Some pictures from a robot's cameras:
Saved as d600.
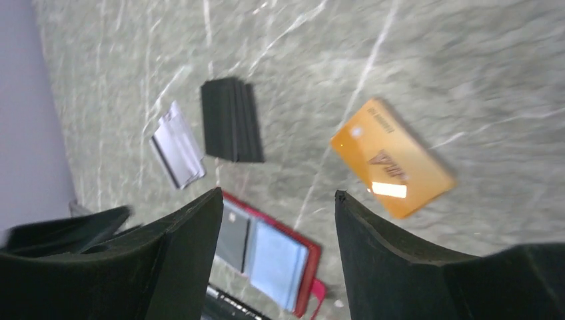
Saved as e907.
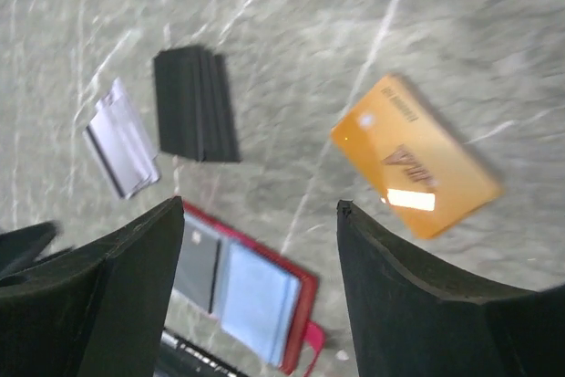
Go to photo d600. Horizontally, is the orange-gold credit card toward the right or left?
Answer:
Right
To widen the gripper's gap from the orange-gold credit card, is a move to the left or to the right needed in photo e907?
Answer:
Left
